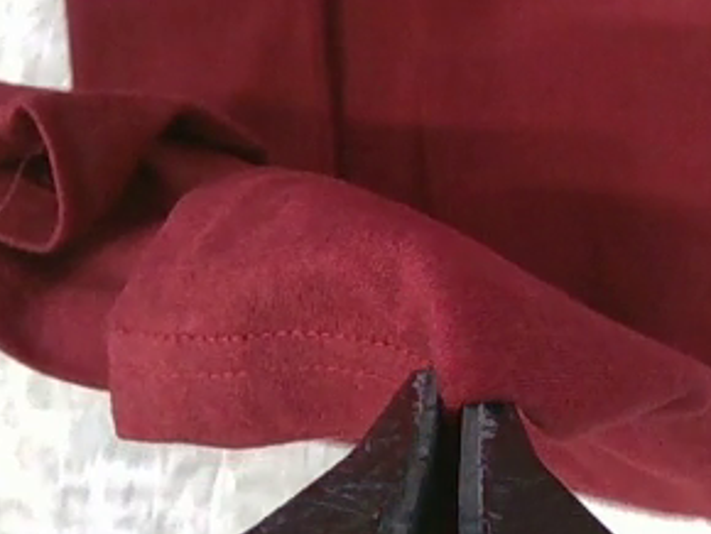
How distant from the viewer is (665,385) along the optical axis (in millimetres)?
163

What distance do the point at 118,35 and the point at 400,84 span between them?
0.367 ft

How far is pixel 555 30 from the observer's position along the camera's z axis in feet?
0.80

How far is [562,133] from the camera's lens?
9.74 inches

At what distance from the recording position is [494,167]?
0.849 ft

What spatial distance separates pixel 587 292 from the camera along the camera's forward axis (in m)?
0.25

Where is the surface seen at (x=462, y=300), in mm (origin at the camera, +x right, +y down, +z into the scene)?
(16, 5, 140)

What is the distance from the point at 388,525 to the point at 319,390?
0.08 meters

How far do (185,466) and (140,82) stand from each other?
0.447ft

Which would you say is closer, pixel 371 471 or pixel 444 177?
pixel 371 471

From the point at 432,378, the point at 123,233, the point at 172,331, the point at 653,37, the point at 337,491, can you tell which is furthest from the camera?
the point at 653,37

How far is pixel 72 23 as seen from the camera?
1.127 ft

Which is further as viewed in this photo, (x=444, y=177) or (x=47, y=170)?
(x=444, y=177)

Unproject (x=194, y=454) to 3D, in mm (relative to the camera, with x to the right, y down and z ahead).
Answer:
(-56, 67, 354)

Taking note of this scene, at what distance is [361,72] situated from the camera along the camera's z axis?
27.8cm

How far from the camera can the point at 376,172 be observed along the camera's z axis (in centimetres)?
28.1

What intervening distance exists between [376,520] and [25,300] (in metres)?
0.14

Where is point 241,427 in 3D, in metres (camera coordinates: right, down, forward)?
(-0.021, 0.030, 0.182)

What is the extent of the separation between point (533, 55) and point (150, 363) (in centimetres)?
12.9

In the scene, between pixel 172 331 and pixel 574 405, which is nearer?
pixel 574 405

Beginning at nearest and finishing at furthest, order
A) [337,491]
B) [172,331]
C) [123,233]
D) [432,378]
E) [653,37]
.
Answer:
[337,491], [432,378], [172,331], [123,233], [653,37]

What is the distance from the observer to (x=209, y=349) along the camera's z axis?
0.17 meters
